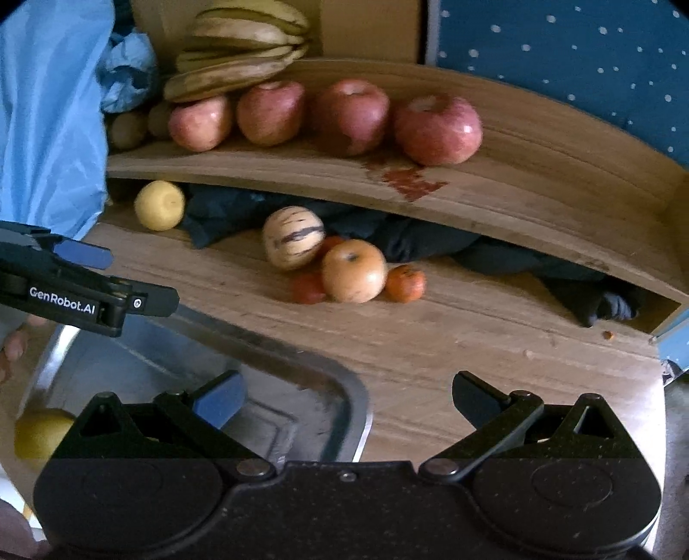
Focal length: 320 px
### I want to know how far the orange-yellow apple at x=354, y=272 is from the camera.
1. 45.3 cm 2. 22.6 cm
2.

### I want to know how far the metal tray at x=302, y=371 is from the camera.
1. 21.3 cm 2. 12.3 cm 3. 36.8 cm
1.

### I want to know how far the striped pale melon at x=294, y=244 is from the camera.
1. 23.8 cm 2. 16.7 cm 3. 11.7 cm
1.

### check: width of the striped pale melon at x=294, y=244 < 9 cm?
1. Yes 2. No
1.

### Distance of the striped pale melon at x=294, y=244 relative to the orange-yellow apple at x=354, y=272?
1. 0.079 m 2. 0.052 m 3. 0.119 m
2.

